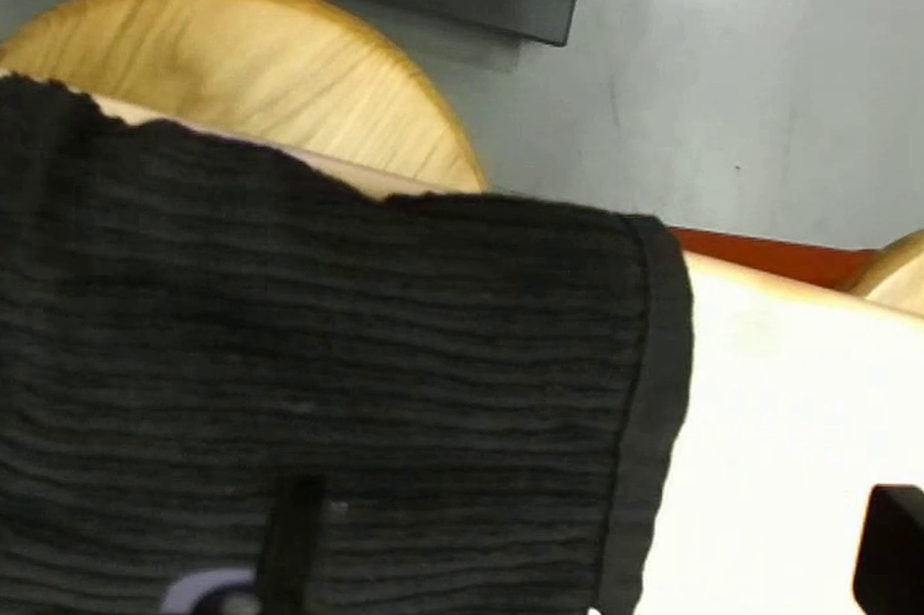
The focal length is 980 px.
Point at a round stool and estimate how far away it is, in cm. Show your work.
Location: (218, 48)
Edges: (53, 8), (450, 108)
Apparent size = √((450 - 53)² + (108 - 8)²) = 409 px
Actual size ≈ 21.9 cm
Depth = focal length × actual size / apparent size = 980 × 21.9 / 409 = 52.5 cm
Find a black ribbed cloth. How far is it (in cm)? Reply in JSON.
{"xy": [92, 322], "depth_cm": 20.8}
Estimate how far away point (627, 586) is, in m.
0.25
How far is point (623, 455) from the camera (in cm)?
24.0
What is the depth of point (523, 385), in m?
0.23
